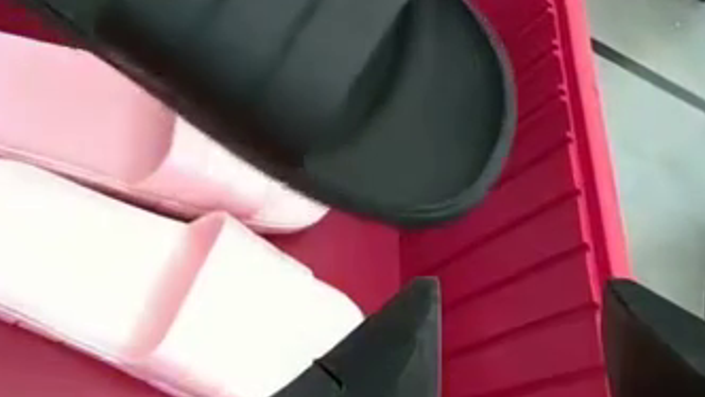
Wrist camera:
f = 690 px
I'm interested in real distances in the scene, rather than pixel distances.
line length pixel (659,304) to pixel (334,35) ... 0.161 m
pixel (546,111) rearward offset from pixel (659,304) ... 0.309 m
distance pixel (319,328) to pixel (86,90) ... 0.198 m
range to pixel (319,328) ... 0.435 m
